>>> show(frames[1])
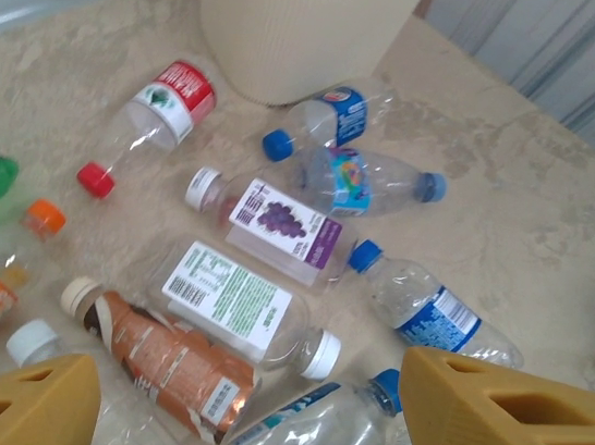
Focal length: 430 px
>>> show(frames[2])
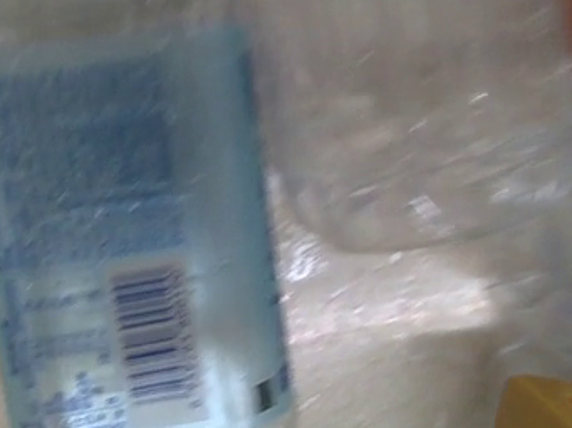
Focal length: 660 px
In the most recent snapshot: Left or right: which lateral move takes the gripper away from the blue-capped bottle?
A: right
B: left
A

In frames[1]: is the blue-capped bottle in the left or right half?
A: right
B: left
A

